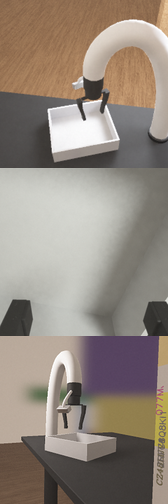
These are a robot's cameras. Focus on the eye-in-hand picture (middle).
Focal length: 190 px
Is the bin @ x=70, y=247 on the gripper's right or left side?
Left, judging by the image.

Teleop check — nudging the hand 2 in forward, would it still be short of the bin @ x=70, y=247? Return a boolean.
True

